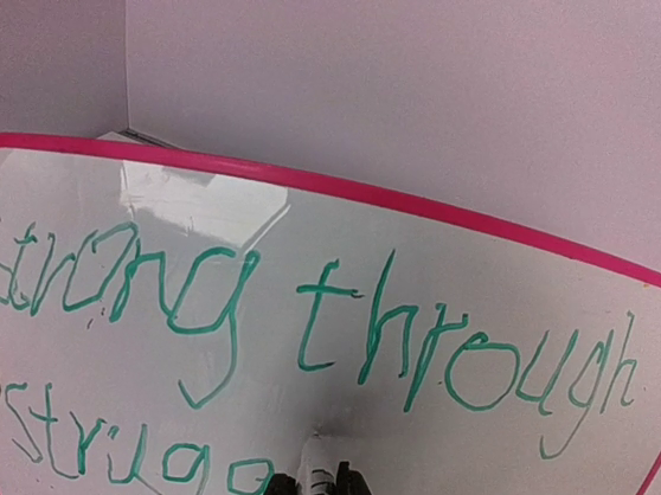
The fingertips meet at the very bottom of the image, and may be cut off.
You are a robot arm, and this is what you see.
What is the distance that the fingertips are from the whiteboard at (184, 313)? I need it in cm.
7.3cm
